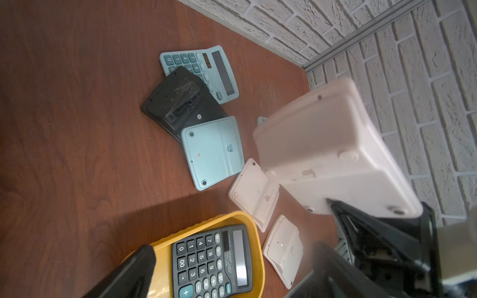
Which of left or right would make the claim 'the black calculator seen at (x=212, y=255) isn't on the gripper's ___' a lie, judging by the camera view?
left

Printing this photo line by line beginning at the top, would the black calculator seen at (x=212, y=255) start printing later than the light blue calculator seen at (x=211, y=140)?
yes

